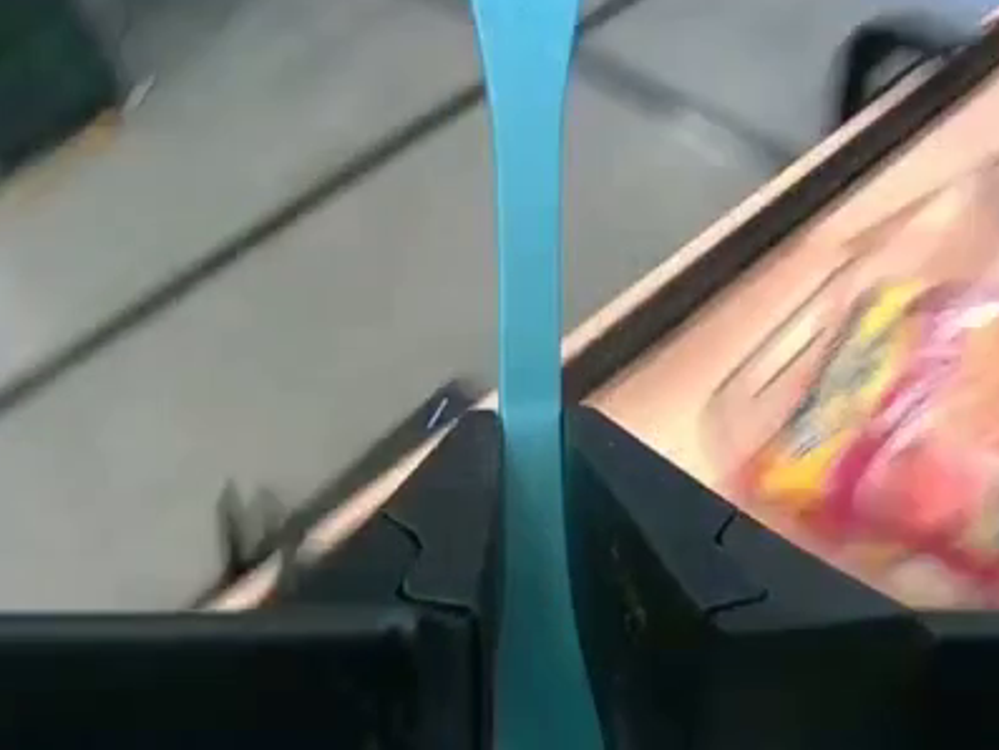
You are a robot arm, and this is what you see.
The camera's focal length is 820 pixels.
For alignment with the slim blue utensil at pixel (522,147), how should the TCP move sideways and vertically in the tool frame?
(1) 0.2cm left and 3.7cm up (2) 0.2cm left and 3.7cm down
1
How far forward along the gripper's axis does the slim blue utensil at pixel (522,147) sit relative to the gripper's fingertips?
1.6cm
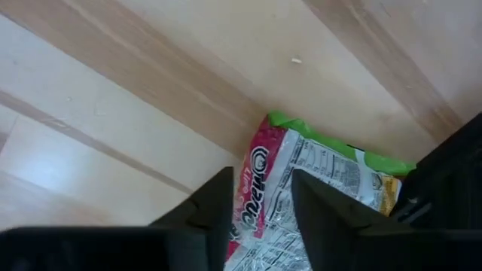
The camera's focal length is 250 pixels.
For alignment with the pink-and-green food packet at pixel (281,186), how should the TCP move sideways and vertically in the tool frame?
1.0cm right and 1.4cm down
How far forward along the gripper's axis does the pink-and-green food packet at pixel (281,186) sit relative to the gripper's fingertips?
1.6cm
